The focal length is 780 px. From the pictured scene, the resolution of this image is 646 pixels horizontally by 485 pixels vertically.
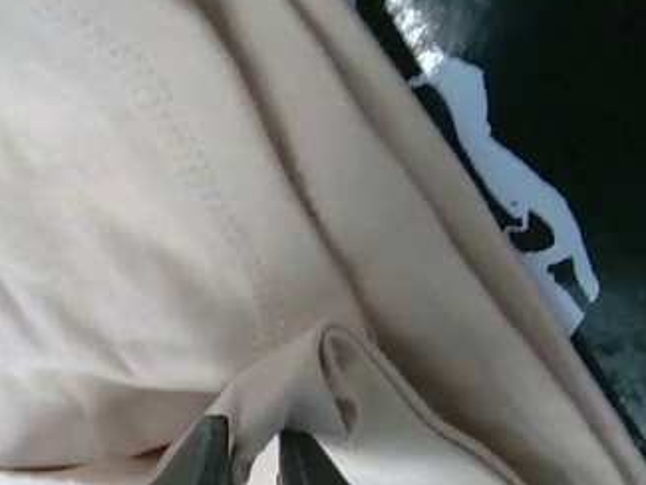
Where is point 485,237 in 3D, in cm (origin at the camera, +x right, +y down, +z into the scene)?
(2.5, 0.0, 12.5)

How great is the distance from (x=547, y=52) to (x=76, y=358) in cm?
12.1

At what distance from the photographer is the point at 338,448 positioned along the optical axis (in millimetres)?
153

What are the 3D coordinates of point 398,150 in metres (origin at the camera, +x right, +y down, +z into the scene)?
(0.011, -0.014, 0.122)

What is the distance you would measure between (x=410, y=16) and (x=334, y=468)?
2.54 inches

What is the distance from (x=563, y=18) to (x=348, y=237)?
4.7 centimetres

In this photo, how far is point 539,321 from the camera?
0.427 ft

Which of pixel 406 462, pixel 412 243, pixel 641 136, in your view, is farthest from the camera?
pixel 406 462

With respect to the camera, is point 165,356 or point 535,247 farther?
point 165,356

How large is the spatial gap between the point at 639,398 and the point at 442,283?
0.128ft

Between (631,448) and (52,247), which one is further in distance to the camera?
(52,247)

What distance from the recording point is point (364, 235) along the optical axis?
13.1 cm

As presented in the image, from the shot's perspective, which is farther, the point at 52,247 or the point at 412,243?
the point at 52,247

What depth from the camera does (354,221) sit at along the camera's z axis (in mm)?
130

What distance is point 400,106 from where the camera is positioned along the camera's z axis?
0.386 ft

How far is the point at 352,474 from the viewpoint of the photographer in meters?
0.162

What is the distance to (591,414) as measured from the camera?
0.137m

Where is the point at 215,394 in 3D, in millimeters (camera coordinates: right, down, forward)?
(-24, 34, 173)

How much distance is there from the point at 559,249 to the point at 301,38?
5.0cm

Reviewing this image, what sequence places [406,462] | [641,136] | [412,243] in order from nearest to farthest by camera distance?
1. [641,136]
2. [412,243]
3. [406,462]

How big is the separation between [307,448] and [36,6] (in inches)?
3.16

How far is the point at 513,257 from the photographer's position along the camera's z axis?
12.6cm

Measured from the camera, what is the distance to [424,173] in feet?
0.403
